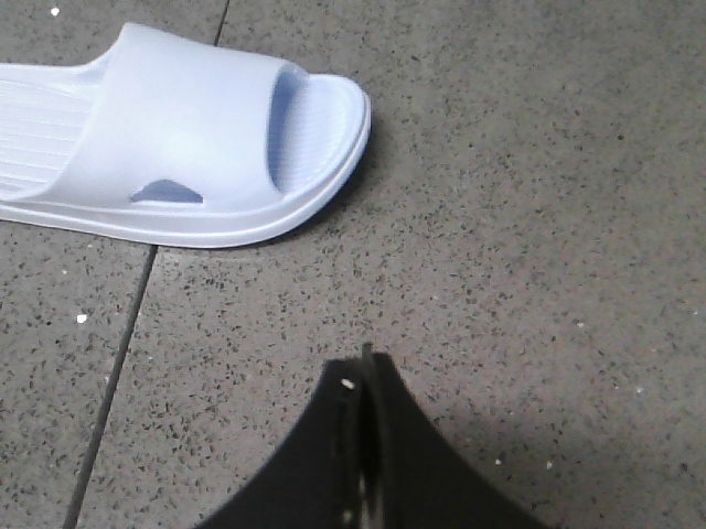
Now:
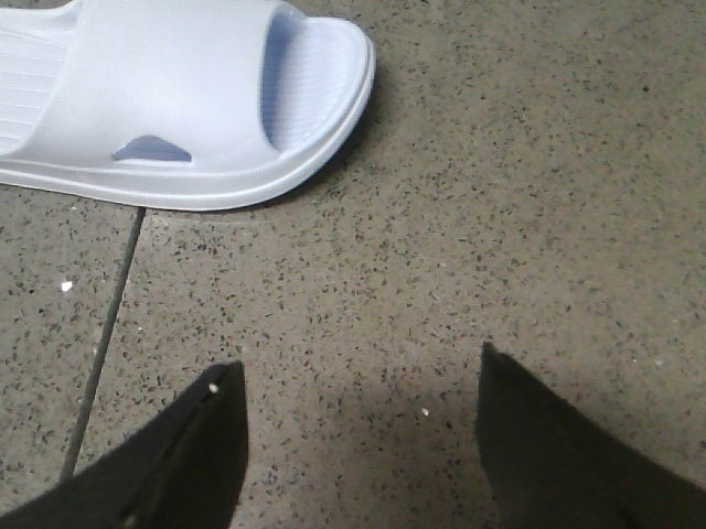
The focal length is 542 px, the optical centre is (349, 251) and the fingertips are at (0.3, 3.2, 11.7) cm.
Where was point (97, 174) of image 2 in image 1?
[114, 214]
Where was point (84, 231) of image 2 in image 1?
[99, 267]
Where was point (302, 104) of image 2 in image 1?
[305, 151]
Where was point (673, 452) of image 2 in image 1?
[655, 474]
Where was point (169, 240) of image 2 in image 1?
[179, 275]
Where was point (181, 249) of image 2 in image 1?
[190, 284]
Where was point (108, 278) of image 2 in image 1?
[121, 310]
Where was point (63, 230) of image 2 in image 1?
[80, 266]
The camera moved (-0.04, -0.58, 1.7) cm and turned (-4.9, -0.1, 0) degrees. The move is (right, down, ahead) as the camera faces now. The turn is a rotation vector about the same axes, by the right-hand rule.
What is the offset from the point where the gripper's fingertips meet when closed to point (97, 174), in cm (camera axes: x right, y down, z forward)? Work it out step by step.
In image 1: (114, 214)
Lens distortion: small
Corrected for the turn = (114, 214) rotated by (4.9, 0.1, 0) degrees = (113, 167)
Parallax in x = 113 - 97 = 16 px
Pixels from centre = 113 - 349 = -236 px
Depth = (focal length · move right - pixels from centre · move ahead) / parallax = (542 · (-0.04) - (-236) · 1.7) / 16 = (-21.68 - (-401.2)) / 16 = 379.52 / 16 = 23.7 cm
Right of the camera = (x - centre x) · depth / focal length = (97 - 349) · 23.7 / 542 = -11.0 cm
Down from the camera = (y - centre y) · depth / focal length = (174 - 251) · 23.7 / 542 = -3.4 cm
Offset = (right, down, depth) - fingertips = (-11.0, -3.4, 23.7) - (0.3, 3.2, 11.7) = (-11.3, -6.6, 12.0) cm
Between the fingers? no
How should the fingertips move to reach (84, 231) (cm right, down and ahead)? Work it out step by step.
In image 1: (99, 267)
Lens distortion: small
Corrected for the turn = (99, 267) rotated by (4.9, 0.1, 0) degrees = (100, 221)
Parallax in x = 100 - 84 = 16 px
Pixels from centre = 100 - 349 = -249 px
Depth = (focal length · move right - pixels from centre · move ahead) / parallax = (542 · (-0.04) - (-249) · 1.7) / 16 = (-21.68 - (-423.3)) / 16 = 401.62 / 16 = 25.1 cm
Right of the camera = (x - centre x) · depth / focal length = (84 - 349) · 25.1 / 542 = -12.3 cm
Down from the camera = (y - centre y) · depth / focal length = (231 - 251) · 25.1 / 542 = -0.9 cm
Offset = (right, down, depth) - fingertips = (-12.3, -0.9, 25.1) - (0.3, 3.2, 11.7) = (-12.6, -4.1, 13.4) cm
Between the fingers? no
